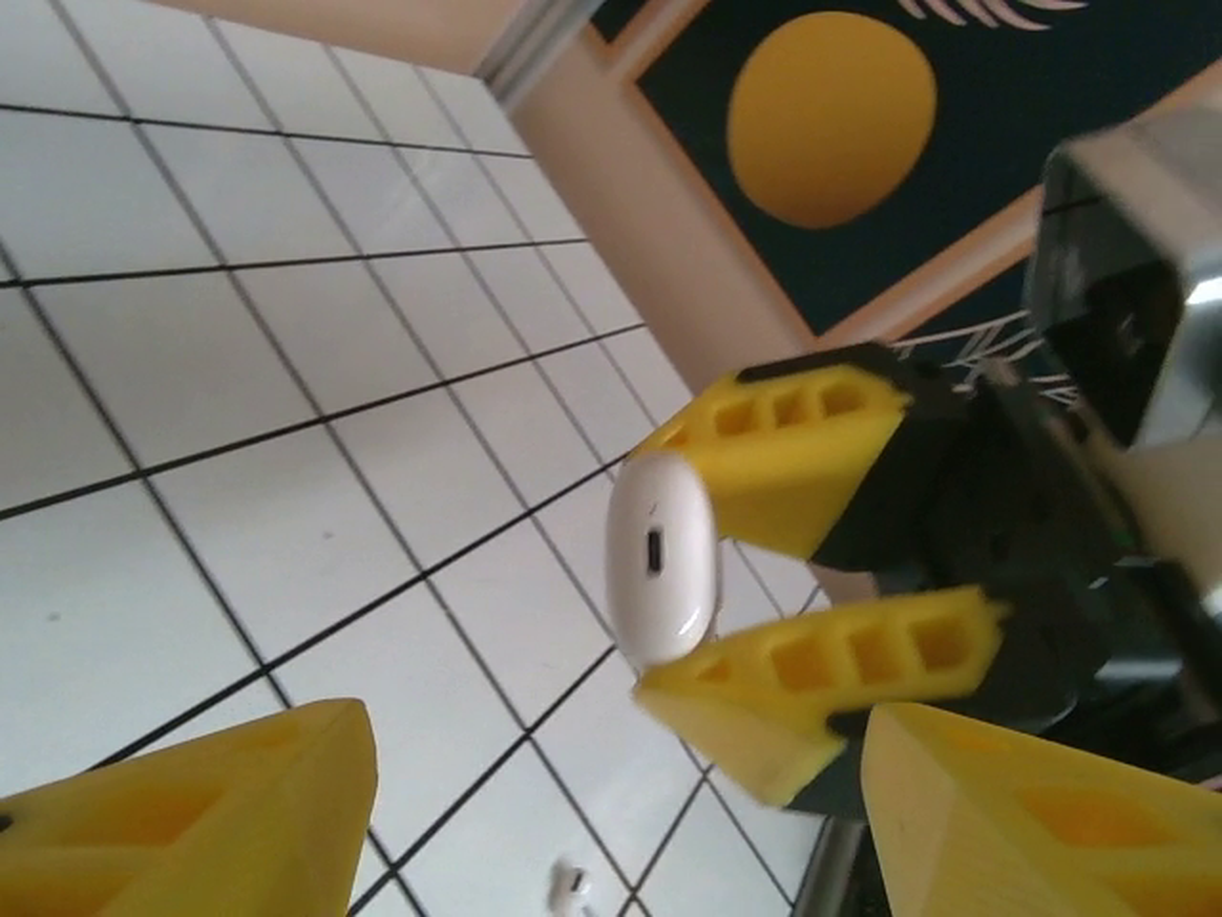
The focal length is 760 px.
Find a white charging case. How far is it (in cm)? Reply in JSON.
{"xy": [663, 572], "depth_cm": 13.9}
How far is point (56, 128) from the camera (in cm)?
37.8
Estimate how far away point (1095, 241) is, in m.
0.12
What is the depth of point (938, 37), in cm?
60.8
